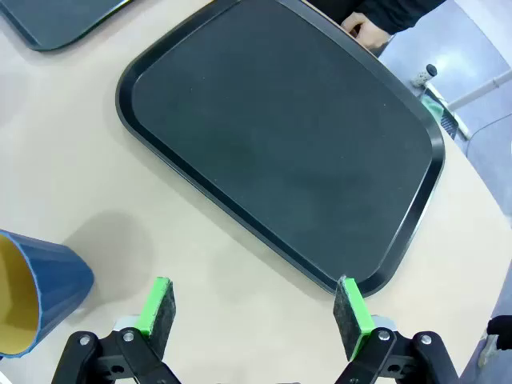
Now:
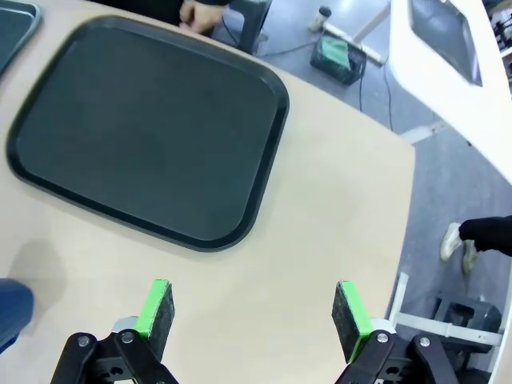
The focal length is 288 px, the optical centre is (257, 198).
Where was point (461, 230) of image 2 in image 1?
[490, 325]
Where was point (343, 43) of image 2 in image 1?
[440, 107]
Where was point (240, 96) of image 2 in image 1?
[403, 134]
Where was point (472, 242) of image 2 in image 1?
[496, 337]
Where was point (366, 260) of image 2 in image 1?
[456, 337]
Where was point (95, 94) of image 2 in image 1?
[254, 68]
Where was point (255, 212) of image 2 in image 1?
[395, 264]
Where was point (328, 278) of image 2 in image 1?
hidden
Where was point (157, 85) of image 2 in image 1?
[326, 87]
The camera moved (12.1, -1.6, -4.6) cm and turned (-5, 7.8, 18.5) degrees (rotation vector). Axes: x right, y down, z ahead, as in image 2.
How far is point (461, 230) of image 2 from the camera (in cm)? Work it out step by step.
Same point in image 1: (490, 325)
Lens distortion: too large to triangulate
Depth by eye: about 151.1 cm
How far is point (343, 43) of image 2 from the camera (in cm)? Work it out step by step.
Same point in image 1: (440, 107)
Lens distortion: too large to triangulate
Depth by eye: about 142.7 cm
